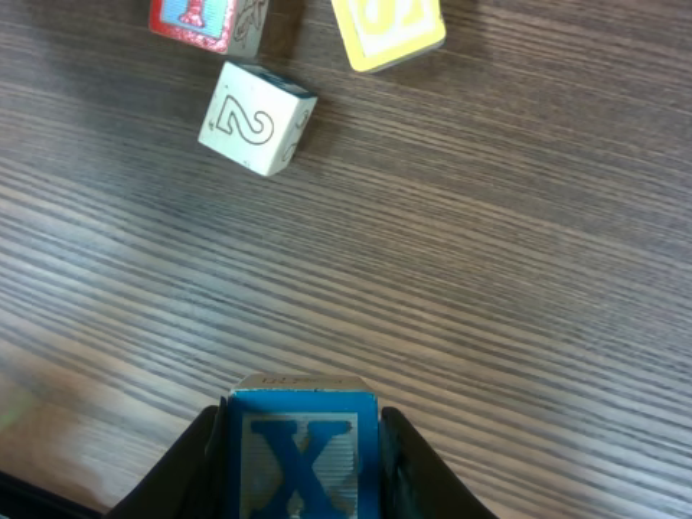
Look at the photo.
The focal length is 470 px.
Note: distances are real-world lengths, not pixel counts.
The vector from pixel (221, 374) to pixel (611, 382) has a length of 17.9 centimeters.
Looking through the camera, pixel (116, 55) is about 18.8 centimeters away.
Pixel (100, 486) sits 29.2 centimeters from the camera.
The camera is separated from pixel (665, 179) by 17.4 centimeters.
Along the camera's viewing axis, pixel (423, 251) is 19.7 centimeters out.
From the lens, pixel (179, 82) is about 18.8 centimeters away.
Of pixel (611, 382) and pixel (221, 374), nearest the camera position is pixel (611, 382).
